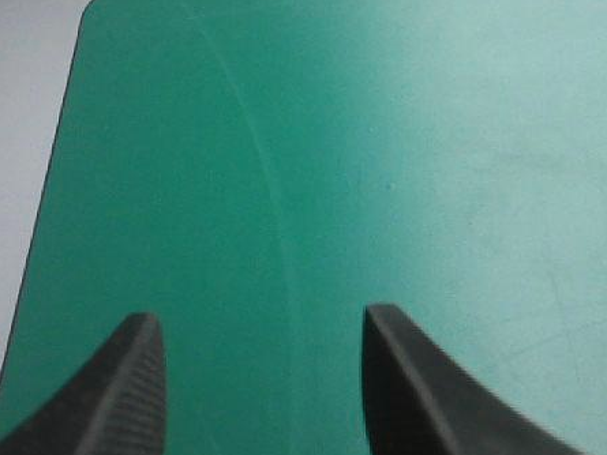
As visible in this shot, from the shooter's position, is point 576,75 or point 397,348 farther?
point 576,75

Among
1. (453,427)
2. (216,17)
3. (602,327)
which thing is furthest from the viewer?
(216,17)

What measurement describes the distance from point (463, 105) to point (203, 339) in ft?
0.783

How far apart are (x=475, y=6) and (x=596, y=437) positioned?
0.311m

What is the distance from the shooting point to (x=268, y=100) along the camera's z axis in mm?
508

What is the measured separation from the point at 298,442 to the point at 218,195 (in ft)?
0.577

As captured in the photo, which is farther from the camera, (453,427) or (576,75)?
(576,75)

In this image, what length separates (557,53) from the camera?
0.481m

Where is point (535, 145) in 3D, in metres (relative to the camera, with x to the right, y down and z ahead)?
(0.150, -0.054, 0.452)

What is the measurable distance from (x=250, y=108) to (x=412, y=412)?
1.433 feet

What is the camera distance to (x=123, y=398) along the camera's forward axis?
3.58 inches

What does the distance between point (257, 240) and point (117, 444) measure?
1.206ft

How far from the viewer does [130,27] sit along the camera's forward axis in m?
0.571

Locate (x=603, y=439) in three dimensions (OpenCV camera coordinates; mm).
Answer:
(152, 108, 370)

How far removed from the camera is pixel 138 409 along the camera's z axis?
0.325 ft

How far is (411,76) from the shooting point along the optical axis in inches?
19.46

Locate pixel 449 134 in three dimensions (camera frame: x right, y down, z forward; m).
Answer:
(0.099, -0.064, 0.467)

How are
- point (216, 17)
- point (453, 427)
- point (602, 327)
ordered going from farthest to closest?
1. point (216, 17)
2. point (602, 327)
3. point (453, 427)

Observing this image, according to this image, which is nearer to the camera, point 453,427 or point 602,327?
point 453,427

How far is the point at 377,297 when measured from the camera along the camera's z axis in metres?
0.423

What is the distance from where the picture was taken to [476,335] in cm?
40.3

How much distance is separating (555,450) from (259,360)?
1.151ft

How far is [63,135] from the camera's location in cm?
52.9
